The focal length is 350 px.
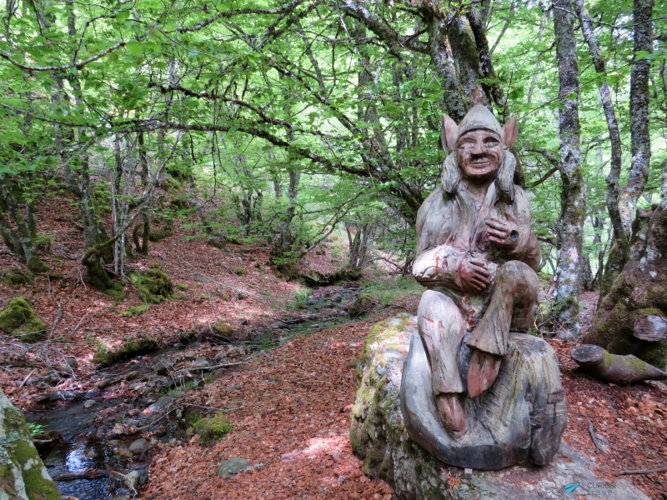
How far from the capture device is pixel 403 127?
24.5ft

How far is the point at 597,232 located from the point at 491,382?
14.4 m

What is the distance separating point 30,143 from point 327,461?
6.28 metres

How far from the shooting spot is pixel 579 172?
17.2 feet

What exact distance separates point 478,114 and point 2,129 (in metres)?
8.74

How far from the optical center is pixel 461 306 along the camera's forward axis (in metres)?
2.66

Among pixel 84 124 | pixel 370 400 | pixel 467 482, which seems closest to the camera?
pixel 467 482

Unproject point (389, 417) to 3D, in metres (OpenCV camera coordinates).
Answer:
(0.50, 1.49, 3.17)

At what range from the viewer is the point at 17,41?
12.9 feet

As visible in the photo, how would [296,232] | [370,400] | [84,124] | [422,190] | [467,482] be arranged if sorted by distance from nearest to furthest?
[467,482] → [370,400] → [84,124] → [422,190] → [296,232]

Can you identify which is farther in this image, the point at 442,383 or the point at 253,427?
the point at 253,427

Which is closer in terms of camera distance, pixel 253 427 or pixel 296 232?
pixel 253 427

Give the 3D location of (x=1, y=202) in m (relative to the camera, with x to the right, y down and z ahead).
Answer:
(-8.26, -1.19, 8.82)

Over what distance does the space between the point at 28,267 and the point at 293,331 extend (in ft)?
21.7

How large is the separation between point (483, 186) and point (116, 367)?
7.46m

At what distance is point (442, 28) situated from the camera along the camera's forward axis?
170 inches

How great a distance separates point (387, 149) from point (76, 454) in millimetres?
6599

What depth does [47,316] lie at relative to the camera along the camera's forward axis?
7535mm

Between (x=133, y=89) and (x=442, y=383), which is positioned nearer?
(x=442, y=383)

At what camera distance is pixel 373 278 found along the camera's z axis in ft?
67.8

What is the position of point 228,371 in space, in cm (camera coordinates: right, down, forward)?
(-207, 239, 698)

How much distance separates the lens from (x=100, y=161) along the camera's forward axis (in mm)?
13977

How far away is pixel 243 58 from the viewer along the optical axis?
4504mm
